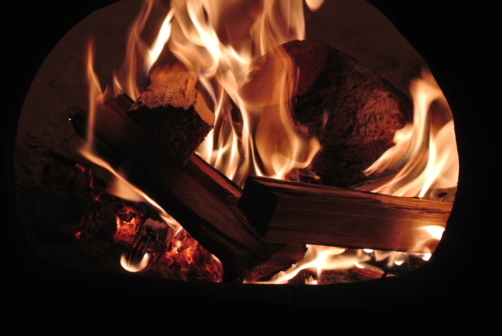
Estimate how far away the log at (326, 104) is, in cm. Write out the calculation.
Opposite edges: (255, 62), (380, 156)
Real size ≈ 19.0 cm
Size in pixels = sqrt((380 - 255)^2 + (156 - 62)^2) = 156 px
Focal length ≈ 1130 px
Depth = focal length * real size / size in pixels = 1130 * 19.0 / 156 = 137.6 cm
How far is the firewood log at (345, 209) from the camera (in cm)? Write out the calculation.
Opposite edges: (240, 195), (446, 224)
Real size ≈ 23.1 cm
Size in pixels = sqrt((446 - 240)^2 + (224 - 195)^2) = 208 px
Depth = focal length * real size / size in pixels = 1130 * 23.1 / 208 = 125.5 cm
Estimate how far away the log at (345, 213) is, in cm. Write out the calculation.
Opposite edges: (238, 198), (445, 225)
Real size ≈ 23.1 cm
Size in pixels = sqrt((445 - 238)^2 + (225 - 198)^2) = 209 px
Depth = focal length * real size / size in pixels = 1130 * 23.1 / 209 = 124.9 cm
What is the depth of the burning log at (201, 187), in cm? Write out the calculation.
Opposite edges: (98, 107), (269, 258)
Real size ≈ 24.2 cm
Size in pixels = sqrt((269 - 98)^2 + (258 - 107)^2) = 228 px
Depth = focal length * real size / size in pixels = 1130 * 24.2 / 228 = 119.9 cm
